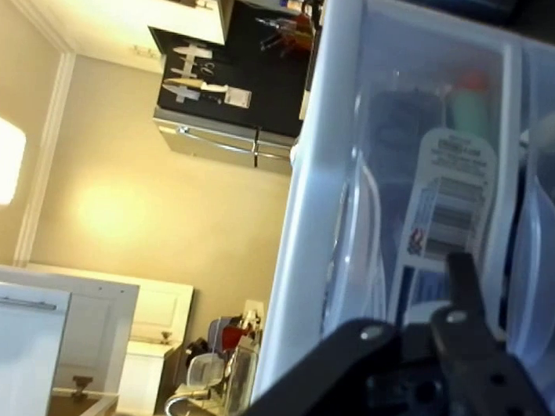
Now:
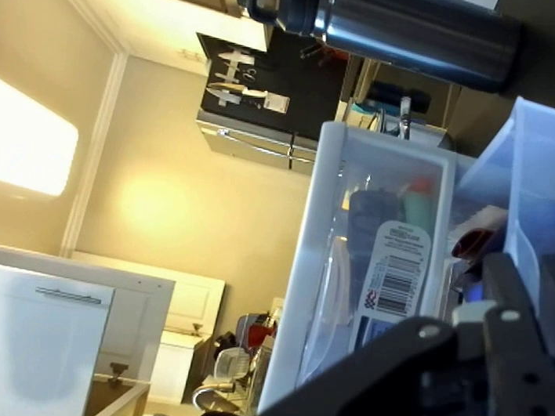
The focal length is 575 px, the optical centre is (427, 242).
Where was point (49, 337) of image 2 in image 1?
[0, 349]
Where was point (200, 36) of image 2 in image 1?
[152, 30]
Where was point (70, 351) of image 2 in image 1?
[24, 363]
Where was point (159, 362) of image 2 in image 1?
[127, 373]
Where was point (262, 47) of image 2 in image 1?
[220, 39]
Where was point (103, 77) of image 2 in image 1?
[50, 77]
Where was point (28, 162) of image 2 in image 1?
out of view
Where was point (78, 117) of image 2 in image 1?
[25, 121]
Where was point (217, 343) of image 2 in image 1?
[188, 350]
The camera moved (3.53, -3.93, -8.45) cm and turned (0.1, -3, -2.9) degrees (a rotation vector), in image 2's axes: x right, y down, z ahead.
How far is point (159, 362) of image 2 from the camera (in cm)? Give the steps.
Same point in image 1: (127, 373)
Lens distortion: small
With the camera's turn undone = (127, 373) rotated by (-0.1, 3, 2.9) degrees = (158, 356)
Shift in y = 356 - 362 = -6 px, too small to triangulate
Estimated depth ~ 333.1 cm
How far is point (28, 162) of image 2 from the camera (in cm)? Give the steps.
Same point in image 1: out of view, so can't triangulate
Estimated depth ~ 300.4 cm
